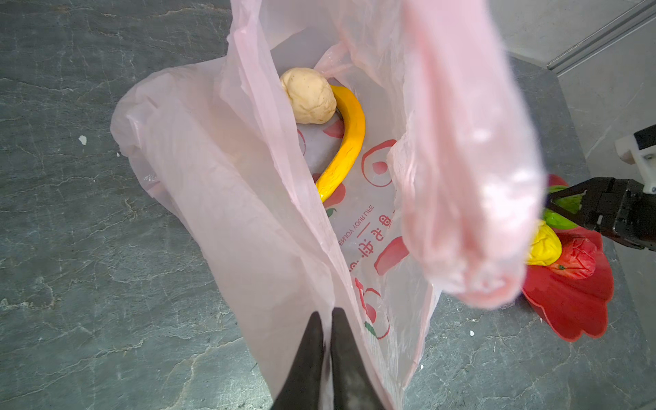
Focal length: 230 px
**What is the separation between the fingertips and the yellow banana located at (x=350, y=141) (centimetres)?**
26.3

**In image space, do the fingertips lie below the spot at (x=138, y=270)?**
yes

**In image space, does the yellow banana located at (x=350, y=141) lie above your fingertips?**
yes

